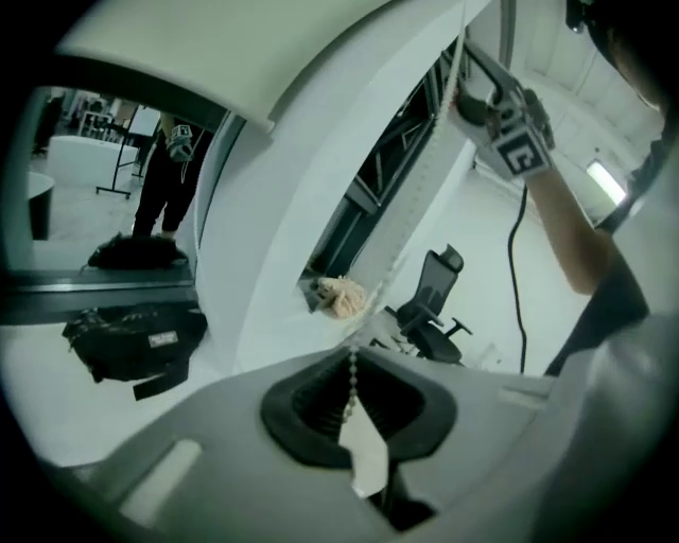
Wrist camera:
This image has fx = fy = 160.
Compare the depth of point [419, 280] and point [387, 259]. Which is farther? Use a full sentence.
Seen from the camera, of point [419, 280] and point [387, 259] the further one is point [419, 280].
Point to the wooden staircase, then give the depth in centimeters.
This photo doesn't show any wooden staircase.
